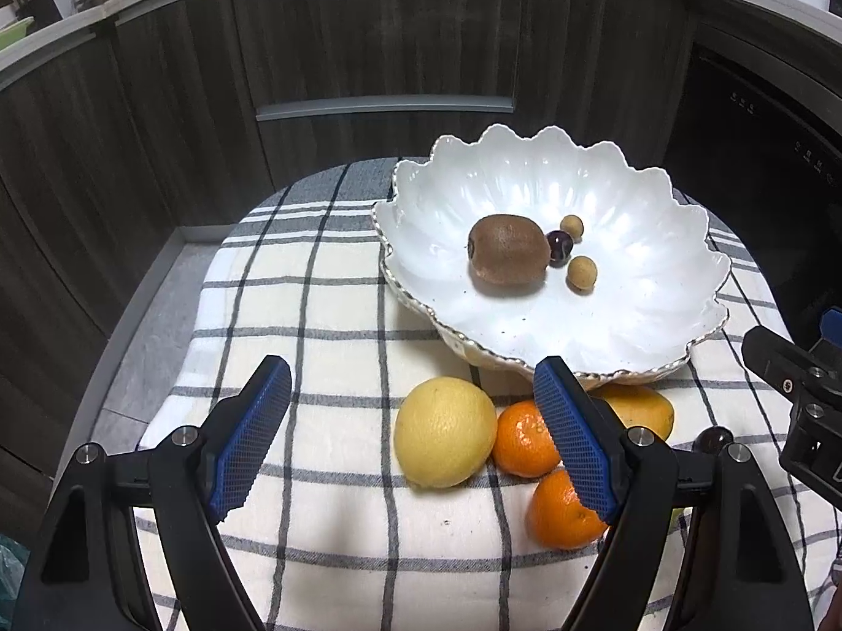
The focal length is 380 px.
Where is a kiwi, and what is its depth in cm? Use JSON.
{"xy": [507, 246], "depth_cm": 26.4}
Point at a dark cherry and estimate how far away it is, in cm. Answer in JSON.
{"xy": [561, 244], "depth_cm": 29.7}
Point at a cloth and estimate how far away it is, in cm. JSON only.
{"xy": [336, 551], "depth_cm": 16.1}
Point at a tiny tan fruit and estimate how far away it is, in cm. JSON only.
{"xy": [582, 271], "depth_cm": 27.4}
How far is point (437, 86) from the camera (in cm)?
74.1
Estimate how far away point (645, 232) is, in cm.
30.9
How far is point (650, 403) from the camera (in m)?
0.185
